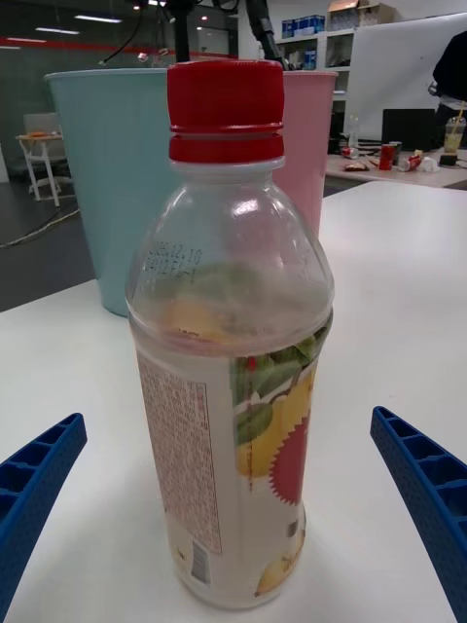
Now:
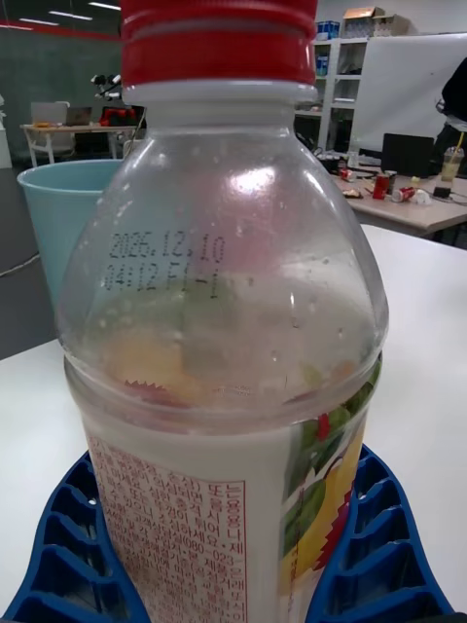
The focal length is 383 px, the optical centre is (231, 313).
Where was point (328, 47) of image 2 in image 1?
[315, 41]
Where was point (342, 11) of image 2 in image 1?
[327, 4]
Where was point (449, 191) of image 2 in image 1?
[455, 158]
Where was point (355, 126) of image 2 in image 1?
[348, 116]
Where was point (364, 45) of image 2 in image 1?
[351, 36]
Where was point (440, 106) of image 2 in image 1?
[432, 89]
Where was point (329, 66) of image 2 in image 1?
[317, 60]
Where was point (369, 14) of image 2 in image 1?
[353, 5]
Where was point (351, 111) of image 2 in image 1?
[343, 103]
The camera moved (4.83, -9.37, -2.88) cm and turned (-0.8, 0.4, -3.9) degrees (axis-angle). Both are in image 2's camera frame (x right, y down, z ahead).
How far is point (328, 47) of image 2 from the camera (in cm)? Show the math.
Same point in image 1: (315, 41)
Lens distortion: small
Without the rotation = (315, 41) rotated by (0.8, -0.4, 3.9) degrees = (332, 40)
Parallax in y = 40 - 47 = -7 px, too small to triangulate
Estimated depth ≈ 646.7 cm
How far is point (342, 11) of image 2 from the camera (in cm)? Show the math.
Same point in image 1: (327, 4)
Lens distortion: small
Without the rotation = (327, 4) rotated by (0.8, -0.4, 3.9) degrees = (346, 3)
Parallax in y = 3 - 11 = -8 px, too small to triangulate
Estimated depth ≈ 629.9 cm
